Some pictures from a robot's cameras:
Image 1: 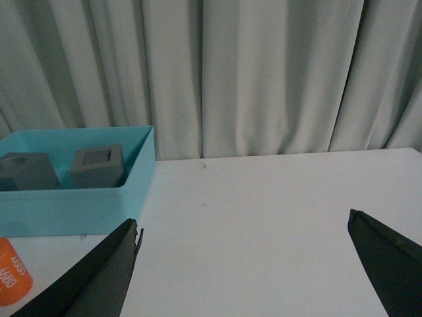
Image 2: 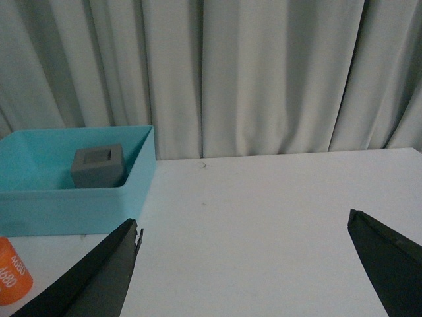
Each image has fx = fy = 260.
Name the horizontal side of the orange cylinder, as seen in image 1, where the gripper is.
right
